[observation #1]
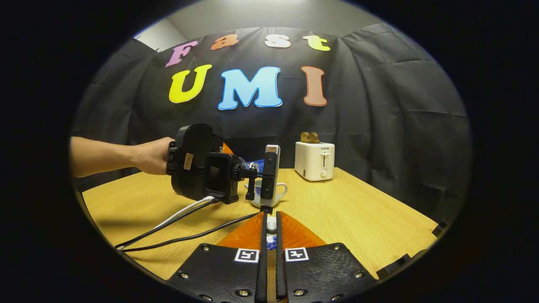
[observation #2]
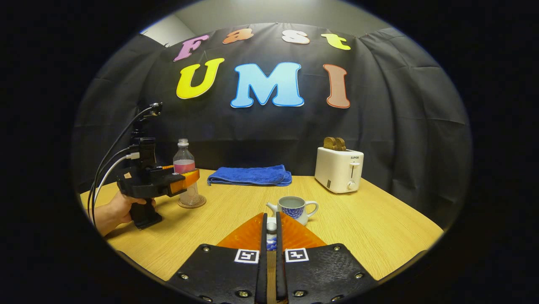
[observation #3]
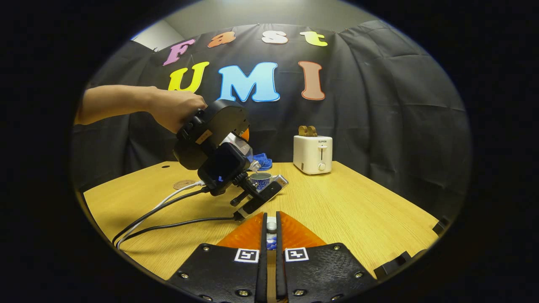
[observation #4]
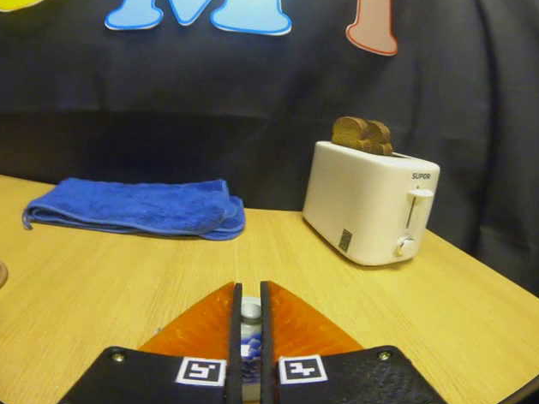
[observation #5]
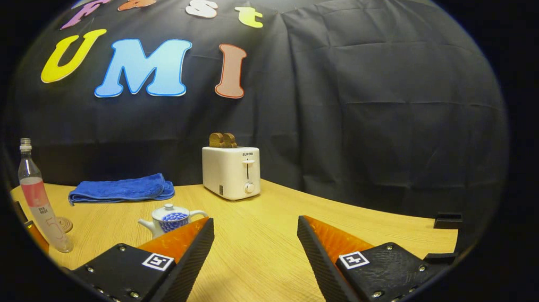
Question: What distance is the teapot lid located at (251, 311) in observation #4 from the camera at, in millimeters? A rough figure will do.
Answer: Approx. 122 mm

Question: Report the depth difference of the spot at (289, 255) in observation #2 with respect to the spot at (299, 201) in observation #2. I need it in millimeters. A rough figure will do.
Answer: Approx. -205 mm

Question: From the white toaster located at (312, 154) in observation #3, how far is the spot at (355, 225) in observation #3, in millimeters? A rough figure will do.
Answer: Approx. 343 mm

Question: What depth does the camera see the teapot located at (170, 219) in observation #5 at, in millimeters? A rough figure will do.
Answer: Approx. 186 mm

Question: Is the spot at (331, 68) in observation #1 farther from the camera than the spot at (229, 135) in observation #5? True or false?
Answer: True

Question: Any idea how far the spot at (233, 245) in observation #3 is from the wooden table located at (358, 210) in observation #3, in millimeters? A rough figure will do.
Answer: Approx. 283 mm

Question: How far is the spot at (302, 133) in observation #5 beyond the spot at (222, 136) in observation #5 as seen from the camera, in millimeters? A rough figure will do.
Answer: Approx. 275 mm

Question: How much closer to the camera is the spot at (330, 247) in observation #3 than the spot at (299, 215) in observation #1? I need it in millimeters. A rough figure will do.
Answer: 213 mm

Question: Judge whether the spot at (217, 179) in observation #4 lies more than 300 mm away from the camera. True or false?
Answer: True

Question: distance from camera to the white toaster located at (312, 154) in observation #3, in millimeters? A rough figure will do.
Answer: Approx. 490 mm

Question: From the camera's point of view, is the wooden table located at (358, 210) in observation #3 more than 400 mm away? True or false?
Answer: False

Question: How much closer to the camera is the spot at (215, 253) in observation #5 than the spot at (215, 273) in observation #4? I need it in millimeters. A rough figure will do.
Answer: 101 mm

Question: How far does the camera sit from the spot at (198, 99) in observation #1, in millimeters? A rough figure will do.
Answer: Approx. 634 mm

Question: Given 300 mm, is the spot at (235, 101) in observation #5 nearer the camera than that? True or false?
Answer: False

